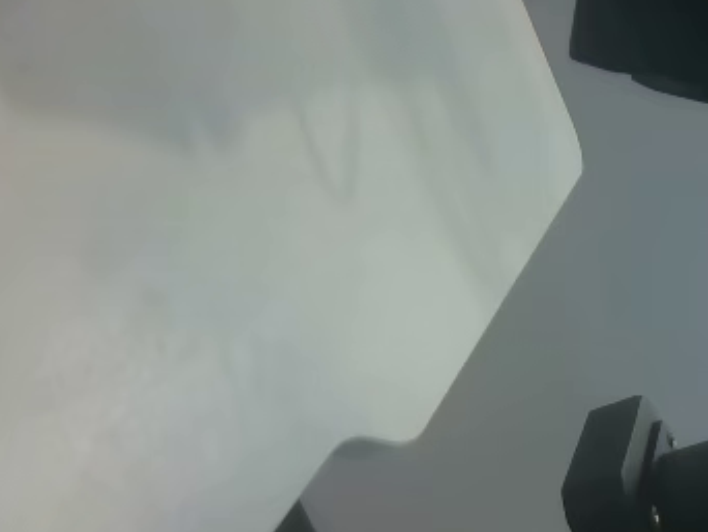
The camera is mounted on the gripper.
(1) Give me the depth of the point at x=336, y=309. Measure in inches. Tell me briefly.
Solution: The camera is separated from the point at x=336, y=309 by 14 inches.
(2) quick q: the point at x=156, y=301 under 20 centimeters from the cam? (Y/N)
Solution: N
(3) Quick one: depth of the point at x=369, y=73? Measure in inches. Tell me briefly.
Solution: The point at x=369, y=73 appears at a camera distance of 16 inches.
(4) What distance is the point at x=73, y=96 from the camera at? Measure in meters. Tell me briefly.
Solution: The z-distance from the camera to the point at x=73, y=96 is 0.27 meters.
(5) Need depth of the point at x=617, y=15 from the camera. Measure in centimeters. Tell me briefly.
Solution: In this image, the depth of the point at x=617, y=15 is roughly 28 centimeters.
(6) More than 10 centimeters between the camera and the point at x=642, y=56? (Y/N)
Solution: Y
